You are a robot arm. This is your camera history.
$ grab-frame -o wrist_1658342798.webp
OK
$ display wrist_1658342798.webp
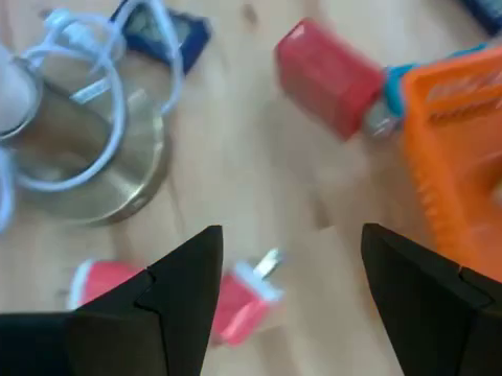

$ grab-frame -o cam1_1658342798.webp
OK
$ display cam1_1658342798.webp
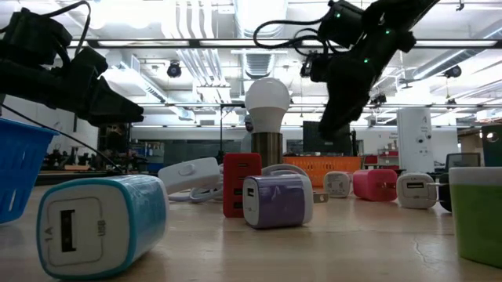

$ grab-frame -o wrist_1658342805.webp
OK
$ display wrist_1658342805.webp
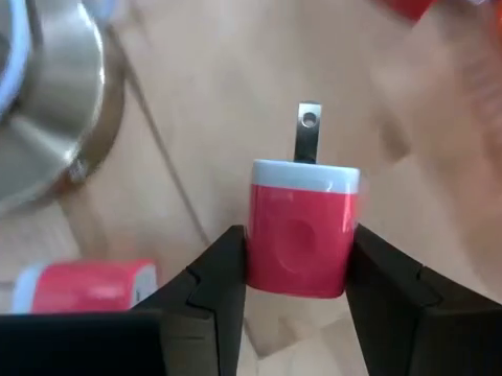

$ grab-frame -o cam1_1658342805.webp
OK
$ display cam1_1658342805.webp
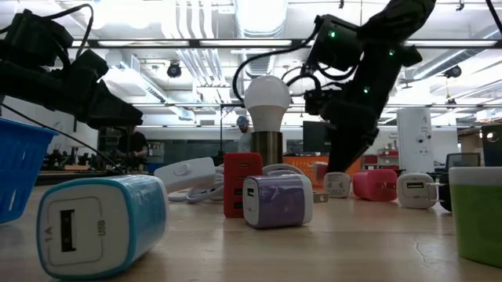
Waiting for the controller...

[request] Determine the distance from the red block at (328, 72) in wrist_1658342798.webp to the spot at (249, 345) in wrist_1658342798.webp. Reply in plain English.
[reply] Around 160 millimeters.
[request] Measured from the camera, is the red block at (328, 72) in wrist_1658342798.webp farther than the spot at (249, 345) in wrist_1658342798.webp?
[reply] No
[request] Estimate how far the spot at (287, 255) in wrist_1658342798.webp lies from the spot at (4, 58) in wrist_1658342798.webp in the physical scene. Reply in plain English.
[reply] About 166 millimeters.
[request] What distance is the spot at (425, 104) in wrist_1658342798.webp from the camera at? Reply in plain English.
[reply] Close to 170 millimeters.
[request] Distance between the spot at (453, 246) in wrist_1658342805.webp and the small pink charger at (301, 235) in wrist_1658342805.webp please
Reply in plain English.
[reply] About 84 millimeters apart.
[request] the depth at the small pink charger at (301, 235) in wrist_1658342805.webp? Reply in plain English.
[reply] The camera is 95 millimeters from the small pink charger at (301, 235) in wrist_1658342805.webp.
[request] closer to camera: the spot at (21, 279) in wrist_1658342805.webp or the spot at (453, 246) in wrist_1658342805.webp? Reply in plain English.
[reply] The spot at (21, 279) in wrist_1658342805.webp is the nearer one.
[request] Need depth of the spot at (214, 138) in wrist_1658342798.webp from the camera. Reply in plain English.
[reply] That's 226 millimeters.
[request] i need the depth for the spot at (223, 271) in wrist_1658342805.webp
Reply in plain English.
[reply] It's roughly 75 millimeters from the lens.
